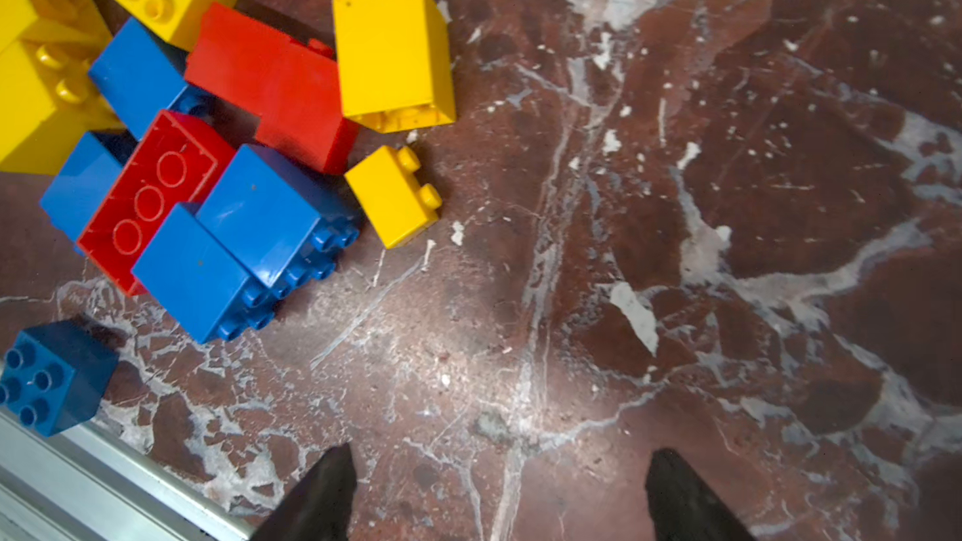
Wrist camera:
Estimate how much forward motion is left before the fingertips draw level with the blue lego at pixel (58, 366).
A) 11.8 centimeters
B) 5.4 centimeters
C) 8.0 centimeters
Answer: C
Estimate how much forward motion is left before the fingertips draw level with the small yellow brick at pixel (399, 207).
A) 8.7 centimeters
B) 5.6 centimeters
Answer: A
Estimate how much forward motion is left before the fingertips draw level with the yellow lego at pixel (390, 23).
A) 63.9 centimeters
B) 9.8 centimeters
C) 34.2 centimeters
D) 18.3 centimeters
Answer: B
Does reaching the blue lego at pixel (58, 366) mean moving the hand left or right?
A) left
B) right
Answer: A
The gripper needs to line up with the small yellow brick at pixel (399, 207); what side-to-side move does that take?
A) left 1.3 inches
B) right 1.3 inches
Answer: A
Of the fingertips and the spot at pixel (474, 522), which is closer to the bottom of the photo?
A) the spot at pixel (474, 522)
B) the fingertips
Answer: A
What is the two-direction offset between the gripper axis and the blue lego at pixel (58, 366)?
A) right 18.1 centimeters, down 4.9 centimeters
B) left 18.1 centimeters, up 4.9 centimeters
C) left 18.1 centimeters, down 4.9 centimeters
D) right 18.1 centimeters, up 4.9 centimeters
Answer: C
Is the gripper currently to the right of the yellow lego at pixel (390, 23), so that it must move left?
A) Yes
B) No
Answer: A
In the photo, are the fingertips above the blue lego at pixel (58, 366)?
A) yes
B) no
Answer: B
